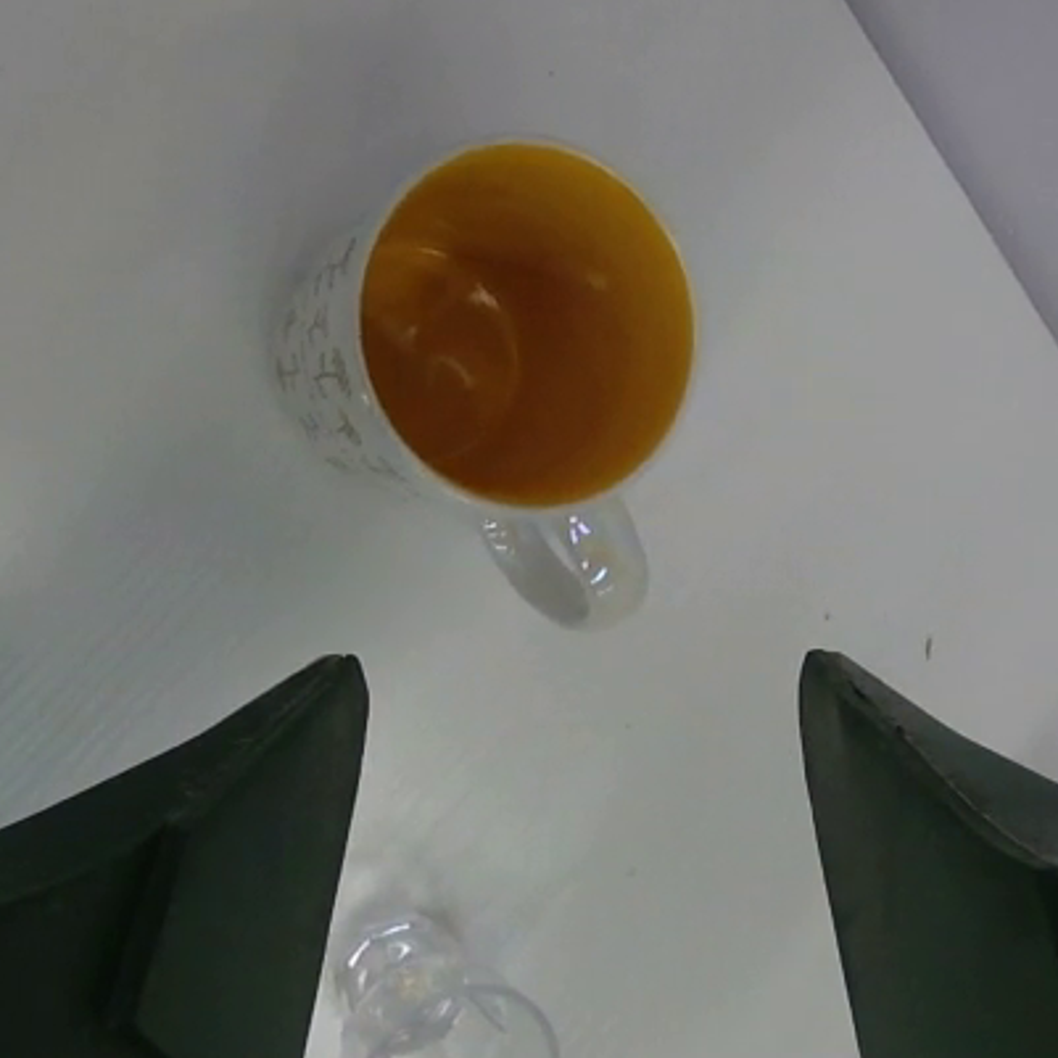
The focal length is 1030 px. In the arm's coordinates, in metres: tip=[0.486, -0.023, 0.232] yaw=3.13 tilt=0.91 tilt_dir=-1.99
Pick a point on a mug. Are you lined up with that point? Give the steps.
Mug: pixel (486, 349)
Spot straight below the gripper: (290, 573)
Offset right in the picture ≈ 0.065 m
Offset up in the picture ≈ 0.075 m
Picture right, in the arm's axes = (cos(yaw), sin(yaw)) = (cos(3.13), sin(3.13)) = (-1.000, 0.012)
Picture up, in the arm's axes = (-sin(yaw), cos(yaw)) = (-0.012, -1.000)
Move = offset right · picture right + offset up · picture up = 0.065 · (-1.000, 0.012) + 0.075 · (-0.012, -1.000) = (-0.066, -0.074) m
Goal = tip + move = (0.486, -0.023) + (-0.066, -0.074) = (0.420, -0.097) m
Length of the move = √((-0.066)² + (-0.074)²) = 0.099 m
Lined up (within 0.02 m)? 0.099 ≥ 0.02, so no
